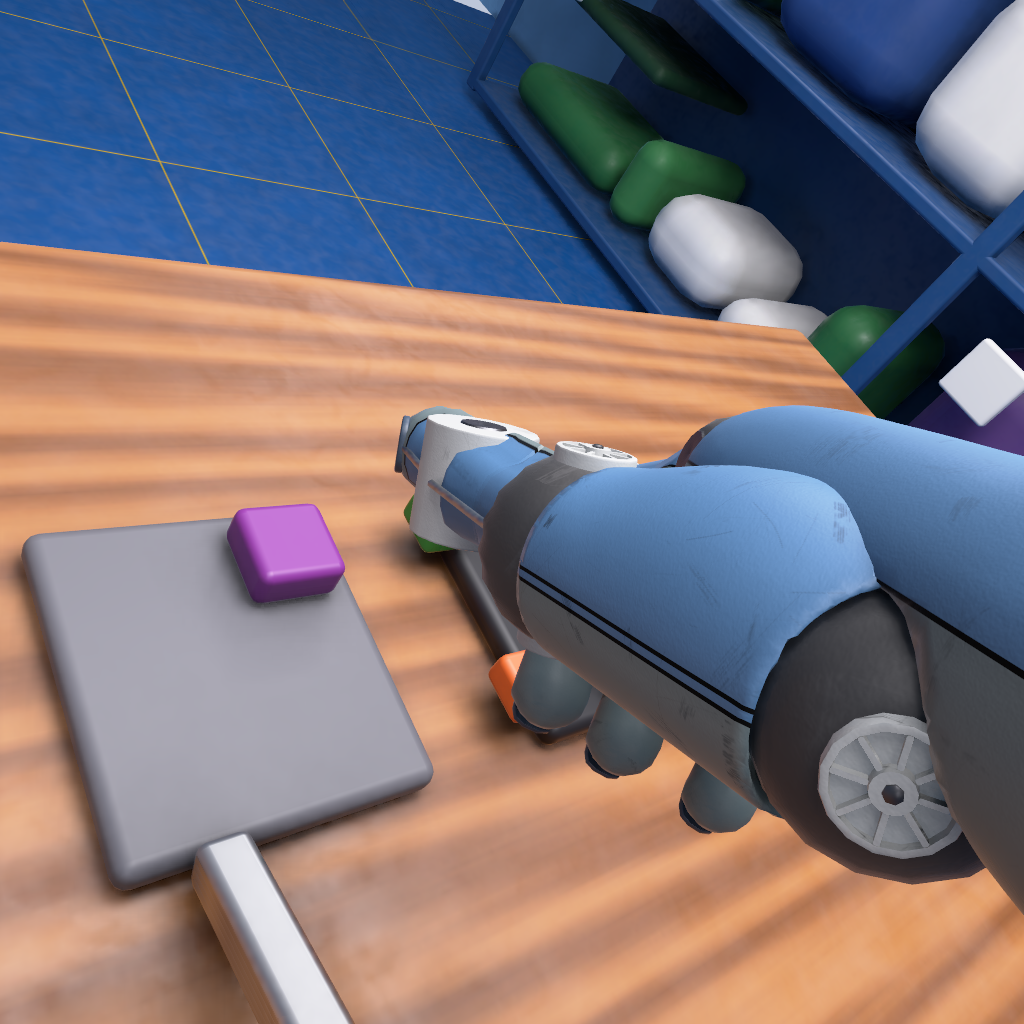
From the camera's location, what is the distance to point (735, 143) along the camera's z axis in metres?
3.267

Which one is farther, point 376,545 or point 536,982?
point 376,545

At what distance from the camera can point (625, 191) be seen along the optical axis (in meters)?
2.976

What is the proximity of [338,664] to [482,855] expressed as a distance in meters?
0.124

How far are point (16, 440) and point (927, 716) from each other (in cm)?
50.0

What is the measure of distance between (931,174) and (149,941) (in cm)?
266.6

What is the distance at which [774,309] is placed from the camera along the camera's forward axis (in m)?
2.725

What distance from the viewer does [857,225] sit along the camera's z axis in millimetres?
2943

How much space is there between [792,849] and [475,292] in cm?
208.8

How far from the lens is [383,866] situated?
0.427 metres

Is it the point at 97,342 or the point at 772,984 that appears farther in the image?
the point at 97,342

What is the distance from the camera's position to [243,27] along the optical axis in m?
2.840

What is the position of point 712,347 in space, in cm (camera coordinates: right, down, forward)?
(23.3, -19.1, 102.5)

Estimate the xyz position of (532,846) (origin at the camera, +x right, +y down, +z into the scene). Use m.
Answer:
(0.011, 0.180, 0.475)

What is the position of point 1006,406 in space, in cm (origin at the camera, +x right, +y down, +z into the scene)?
(114.0, -24.3, 203.0)

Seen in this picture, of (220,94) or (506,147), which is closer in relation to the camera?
(220,94)

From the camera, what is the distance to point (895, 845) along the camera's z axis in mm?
103

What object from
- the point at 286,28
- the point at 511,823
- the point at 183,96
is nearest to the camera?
the point at 511,823

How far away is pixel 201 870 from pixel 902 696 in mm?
330

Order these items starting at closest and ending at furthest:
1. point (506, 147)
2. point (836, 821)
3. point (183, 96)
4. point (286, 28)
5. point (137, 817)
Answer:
point (836, 821) < point (137, 817) < point (183, 96) < point (286, 28) < point (506, 147)

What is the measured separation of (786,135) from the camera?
122.47 inches

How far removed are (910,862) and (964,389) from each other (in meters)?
2.248

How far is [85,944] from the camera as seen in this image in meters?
0.347
